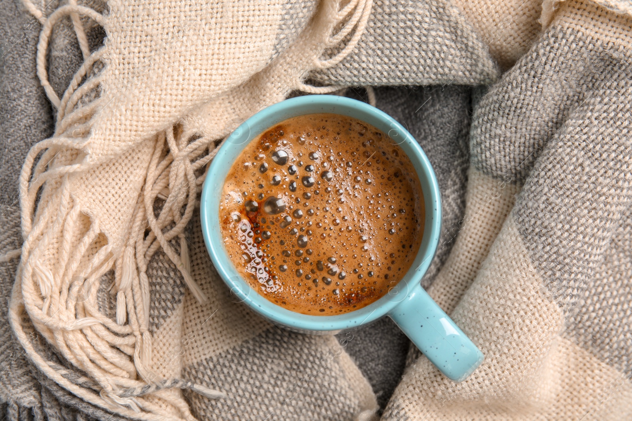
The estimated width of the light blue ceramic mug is 7.9 centimetres.
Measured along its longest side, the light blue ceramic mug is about 12.1 centimetres.
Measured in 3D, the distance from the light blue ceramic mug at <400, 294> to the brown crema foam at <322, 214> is 4.4 centimetres.
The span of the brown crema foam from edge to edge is 7.7 centimetres.
